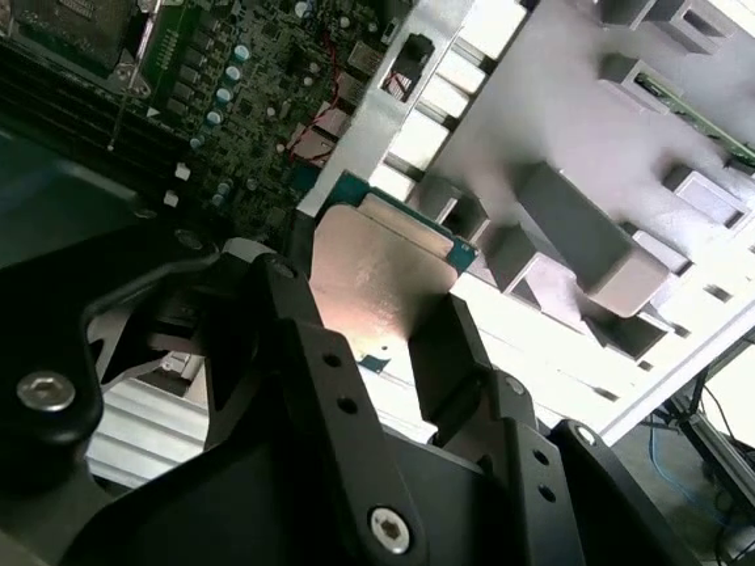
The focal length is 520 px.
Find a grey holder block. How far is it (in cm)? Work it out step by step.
Pixel: (619, 275)
Endpoints: (566, 263), (608, 216)
Size in the image = √((608 - 566)² + (263 - 216)²) = 63 px
True size ≈ 3.0 cm
Depth = focal length · true size / size in the image = 520 · 3.0 / 63 = 24.8 cm
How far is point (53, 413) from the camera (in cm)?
6.1
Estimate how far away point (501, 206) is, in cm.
36.0
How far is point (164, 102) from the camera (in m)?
0.313
